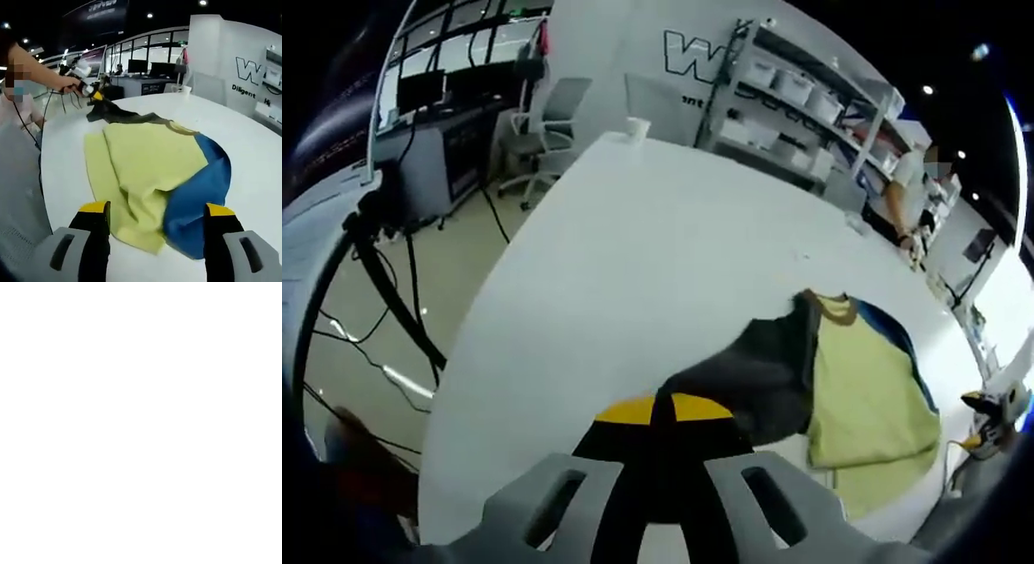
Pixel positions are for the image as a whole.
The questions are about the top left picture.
Camera distance of the garment at pixel <147, 158> (centimeters)? Roughly is fine.
Around 29 cm.
Camera distance of the sleeve at pixel <124, 115> (centimeters)? Roughly is fine.
Around 50 cm.
Camera distance of pixel <57, 168> (centimeters)? Roughly is fine.
Around 26 cm.
Camera distance of pixel <132, 237> (centimeters)? Roughly is fine.
Around 14 cm.
Camera distance of pixel <207, 197> (centimeters)? Roughly is fine.
Around 18 cm.
Camera distance of pixel <96, 101> (centimeters)? Roughly is fine.
Around 50 cm.
